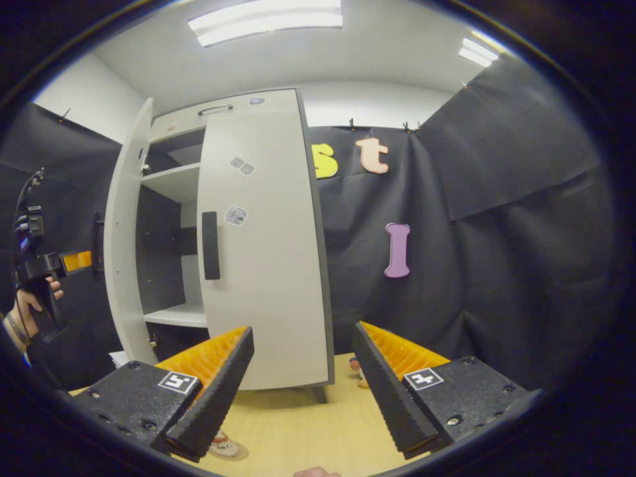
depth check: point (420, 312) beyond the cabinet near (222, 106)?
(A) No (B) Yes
(B)
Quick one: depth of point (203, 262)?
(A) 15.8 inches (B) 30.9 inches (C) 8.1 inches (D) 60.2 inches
(A)
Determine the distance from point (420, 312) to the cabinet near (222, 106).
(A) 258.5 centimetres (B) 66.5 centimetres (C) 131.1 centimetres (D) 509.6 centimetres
(C)
